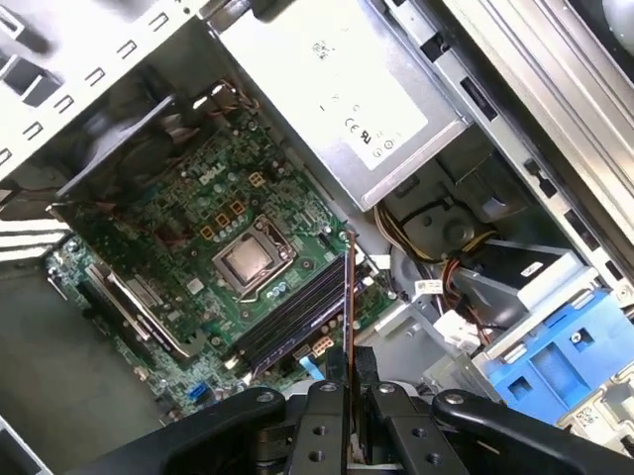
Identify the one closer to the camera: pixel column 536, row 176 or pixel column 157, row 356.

pixel column 536, row 176

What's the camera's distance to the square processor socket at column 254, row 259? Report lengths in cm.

36.5 cm

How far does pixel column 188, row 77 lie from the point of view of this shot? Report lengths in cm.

26.1 cm

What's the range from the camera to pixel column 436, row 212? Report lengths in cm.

37.6 cm

